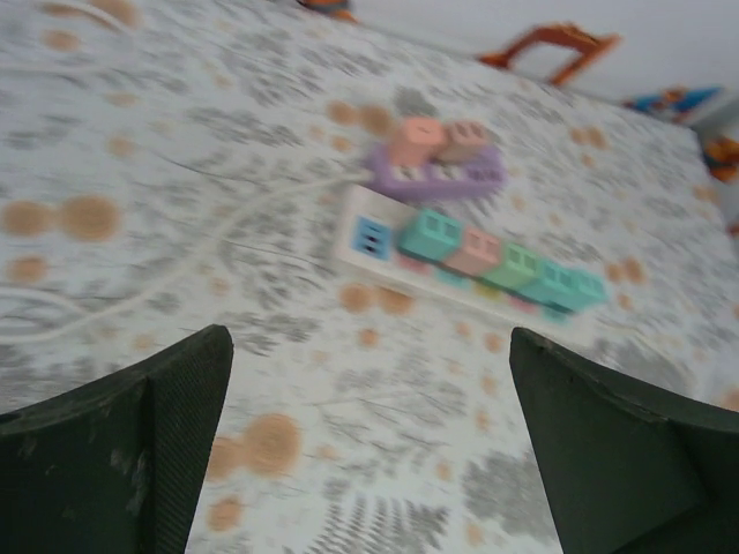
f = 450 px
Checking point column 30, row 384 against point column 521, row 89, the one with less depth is point column 30, row 384.
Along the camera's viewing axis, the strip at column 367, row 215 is 412 mm out.
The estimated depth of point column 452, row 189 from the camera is 472 mm.
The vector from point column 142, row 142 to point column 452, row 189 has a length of 294 mm.
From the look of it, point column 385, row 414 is 389 mm from the camera.
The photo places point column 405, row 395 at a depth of 403 mm.
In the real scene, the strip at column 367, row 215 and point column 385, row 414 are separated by 177 mm, point to point.
